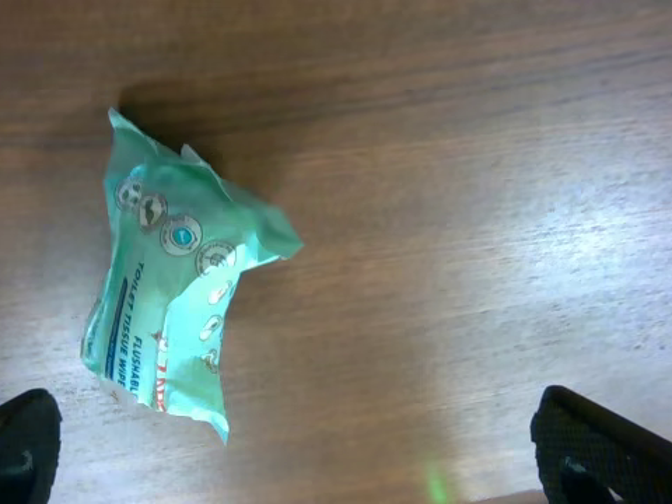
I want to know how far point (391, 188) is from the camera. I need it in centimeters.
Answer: approx. 19.9 cm
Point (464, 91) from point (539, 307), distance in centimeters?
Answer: approx. 12.6 cm
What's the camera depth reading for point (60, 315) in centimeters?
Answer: approx. 20.3 cm
